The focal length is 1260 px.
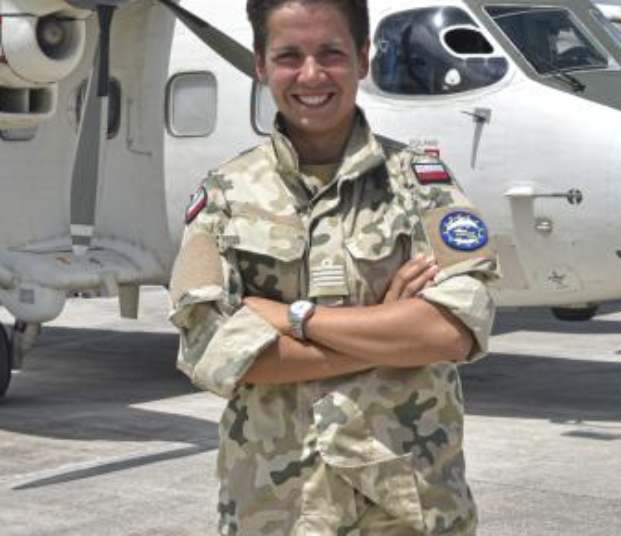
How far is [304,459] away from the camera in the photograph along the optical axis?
2.54 meters

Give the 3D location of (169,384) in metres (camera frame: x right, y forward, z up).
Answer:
(-1.20, 10.75, -0.99)

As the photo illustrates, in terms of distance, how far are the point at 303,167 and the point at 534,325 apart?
11.8 metres

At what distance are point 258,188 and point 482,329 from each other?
1.79 ft

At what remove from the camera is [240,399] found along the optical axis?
263cm

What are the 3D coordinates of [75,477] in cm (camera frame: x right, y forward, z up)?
(-136, 725, -121)

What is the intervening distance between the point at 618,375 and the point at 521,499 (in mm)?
4366

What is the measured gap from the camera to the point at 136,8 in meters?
10.6

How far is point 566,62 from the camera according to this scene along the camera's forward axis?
8720mm

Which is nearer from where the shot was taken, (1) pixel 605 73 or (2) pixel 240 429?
(2) pixel 240 429

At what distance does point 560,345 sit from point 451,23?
4687 millimetres

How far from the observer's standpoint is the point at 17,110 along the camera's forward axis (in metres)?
9.67

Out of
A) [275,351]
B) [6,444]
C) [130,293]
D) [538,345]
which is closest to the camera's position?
[275,351]

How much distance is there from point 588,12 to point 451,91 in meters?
1.35

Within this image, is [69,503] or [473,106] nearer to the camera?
[69,503]

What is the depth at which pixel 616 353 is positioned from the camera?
39.0 ft

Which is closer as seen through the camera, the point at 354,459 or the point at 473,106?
the point at 354,459

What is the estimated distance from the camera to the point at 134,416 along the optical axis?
30.3 feet

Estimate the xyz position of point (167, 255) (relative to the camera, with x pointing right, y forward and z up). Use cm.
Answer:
(-117, 1032, 11)

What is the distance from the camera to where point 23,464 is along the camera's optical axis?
7.66m

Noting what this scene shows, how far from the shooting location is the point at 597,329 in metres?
13.6

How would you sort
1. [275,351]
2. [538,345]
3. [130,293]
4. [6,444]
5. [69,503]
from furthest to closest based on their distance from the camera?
[538,345] > [130,293] > [6,444] > [69,503] > [275,351]

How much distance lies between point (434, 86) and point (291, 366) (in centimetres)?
646
